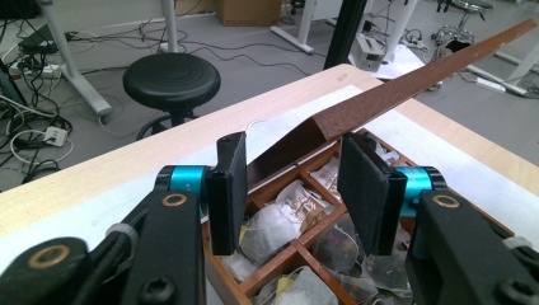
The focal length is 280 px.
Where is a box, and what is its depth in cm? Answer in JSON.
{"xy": [240, 13], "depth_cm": 224.0}
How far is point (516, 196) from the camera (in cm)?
39.2
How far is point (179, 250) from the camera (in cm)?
5.5
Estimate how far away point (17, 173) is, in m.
1.068
